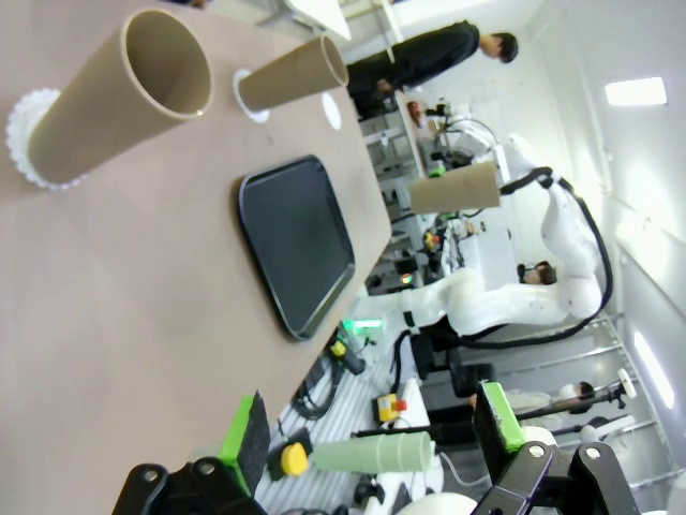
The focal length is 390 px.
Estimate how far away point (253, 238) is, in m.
0.519
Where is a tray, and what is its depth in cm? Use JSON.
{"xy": [297, 241], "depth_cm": 65.1}
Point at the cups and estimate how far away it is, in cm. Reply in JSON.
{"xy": [119, 97], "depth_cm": 18.9}
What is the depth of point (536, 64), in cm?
410.2
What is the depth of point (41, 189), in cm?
25.6
